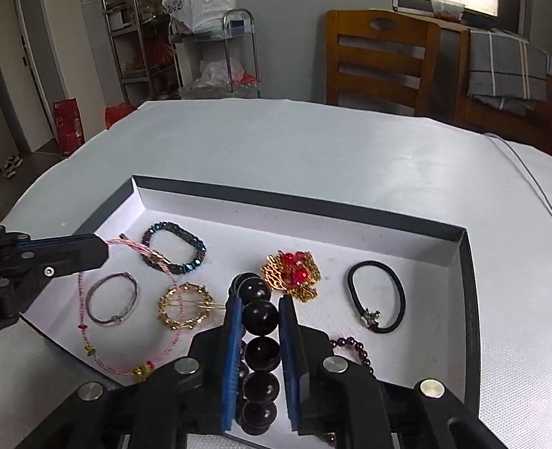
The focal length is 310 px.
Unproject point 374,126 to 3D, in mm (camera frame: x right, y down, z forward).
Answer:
(142, -141, 418)

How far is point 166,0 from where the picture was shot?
0.911 meters

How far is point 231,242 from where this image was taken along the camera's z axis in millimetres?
254

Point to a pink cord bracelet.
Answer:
(119, 357)

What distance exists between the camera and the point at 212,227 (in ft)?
0.879

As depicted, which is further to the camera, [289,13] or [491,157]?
[289,13]

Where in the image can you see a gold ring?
(185, 306)

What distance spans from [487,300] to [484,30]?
1052 mm

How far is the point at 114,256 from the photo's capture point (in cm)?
24.8

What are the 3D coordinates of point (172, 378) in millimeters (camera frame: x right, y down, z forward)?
(-24, 37, 66)

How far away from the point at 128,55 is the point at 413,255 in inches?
102.20

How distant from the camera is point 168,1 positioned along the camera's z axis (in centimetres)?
90.3

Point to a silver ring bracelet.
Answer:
(111, 298)

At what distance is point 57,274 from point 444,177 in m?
0.363

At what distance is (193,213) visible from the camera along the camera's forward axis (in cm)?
27.5

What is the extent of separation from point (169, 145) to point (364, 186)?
0.874 ft

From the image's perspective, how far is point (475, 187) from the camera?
0.983 ft

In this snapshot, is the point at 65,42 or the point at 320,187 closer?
the point at 320,187

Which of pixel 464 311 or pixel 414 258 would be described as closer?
pixel 464 311

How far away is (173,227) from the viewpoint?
0.862ft

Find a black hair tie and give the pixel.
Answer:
(374, 298)
